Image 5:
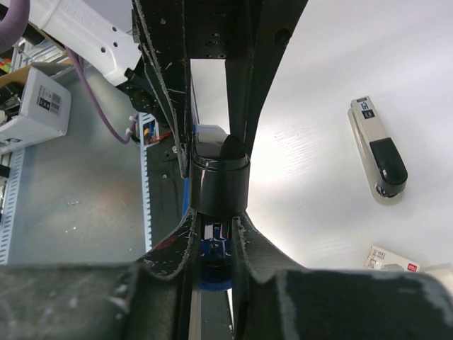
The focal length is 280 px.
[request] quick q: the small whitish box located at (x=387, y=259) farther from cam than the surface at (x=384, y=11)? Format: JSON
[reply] {"value": false}
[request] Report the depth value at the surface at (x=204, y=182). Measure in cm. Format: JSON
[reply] {"value_cm": 12.0}
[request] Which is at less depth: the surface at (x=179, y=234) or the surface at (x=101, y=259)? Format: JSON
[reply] {"value": "surface at (x=179, y=234)"}
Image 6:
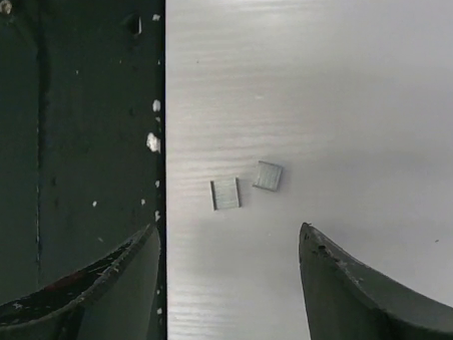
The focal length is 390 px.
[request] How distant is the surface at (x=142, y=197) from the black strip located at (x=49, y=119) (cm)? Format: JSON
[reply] {"value_cm": 6.1}
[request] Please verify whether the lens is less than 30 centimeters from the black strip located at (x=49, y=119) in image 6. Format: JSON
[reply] {"value": true}
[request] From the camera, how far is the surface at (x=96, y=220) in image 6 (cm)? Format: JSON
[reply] {"value_cm": 19.8}
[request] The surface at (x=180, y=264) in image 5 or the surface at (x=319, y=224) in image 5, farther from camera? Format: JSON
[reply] {"value": "surface at (x=319, y=224) in image 5"}
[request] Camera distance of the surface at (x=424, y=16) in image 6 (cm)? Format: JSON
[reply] {"value_cm": 18.7}
